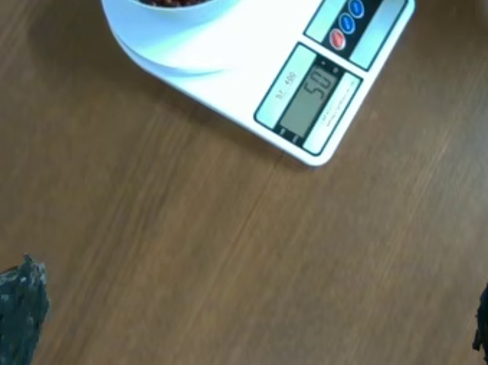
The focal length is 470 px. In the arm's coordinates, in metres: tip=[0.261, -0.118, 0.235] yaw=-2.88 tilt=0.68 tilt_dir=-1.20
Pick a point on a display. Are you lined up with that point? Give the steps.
Display: pixel (313, 95)
Where the gripper would land if lowered vertically: (299, 252)
Error right in the image ≈ 0.011 m
Error up in the image ≈ 0.112 m
Image right, in the arm's axes = (cos(yaw), sin(yaw)) = (cos(-2.88), sin(-2.88)) = (-0.966, -0.259)
Image up, in the arm's axes = (-sin(yaw), cos(yaw)) = (0.259, -0.966)
Move = error right · image right + error up · image up = 0.011 · (-0.966, -0.259) + 0.112 · (0.259, -0.966) = (0.018, -0.111) m
Goal = tip + move = (0.261, -0.118) + (0.018, -0.111) = (0.279, -0.229) m
Distance to move = √(0.018² + (-0.111)²) = 0.112 m
Lined up (within 0.02 m)? 0.112 ≥ 0.02, so no
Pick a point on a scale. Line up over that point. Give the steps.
Scale: pixel (279, 62)
Where the gripper would land if lowered vertically: (299, 252)
Error right in the image ≈ -0.012 m
Error up in the image ≈ 0.136 m
Image right, in the arm's axes = (cos(yaw), sin(yaw)) = (cos(-2.88), sin(-2.88)) = (-0.966, -0.259)
Image up, in the arm's axes = (-sin(yaw), cos(yaw)) = (0.259, -0.966)
Move = error right · image right + error up · image up = -0.012 · (-0.966, -0.259) + 0.136 · (0.259, -0.966) = (0.047, -0.128) m
Goal = tip + move = (0.261, -0.118) + (0.047, -0.128) = (0.308, -0.246) m
Distance to move = √(0.047² + (-0.128)²) = 0.136 m
Lined up to begin with (within 0.02 m)? 0.136 ≥ 0.02, so no
